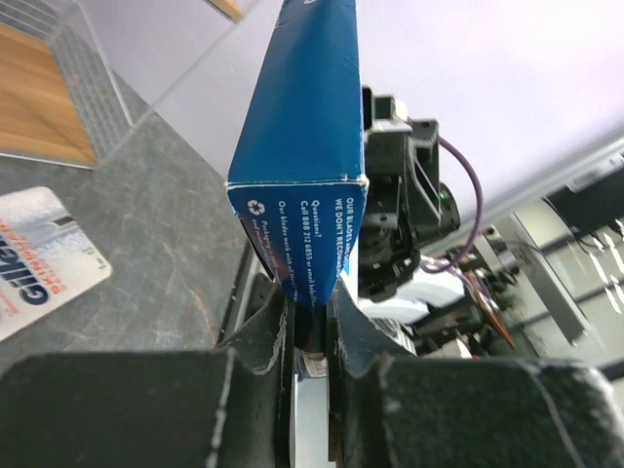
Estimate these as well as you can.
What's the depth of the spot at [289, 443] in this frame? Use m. 0.09 m, roughly.
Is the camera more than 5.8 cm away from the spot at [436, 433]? no
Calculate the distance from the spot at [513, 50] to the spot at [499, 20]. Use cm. That's roughly 5 cm.
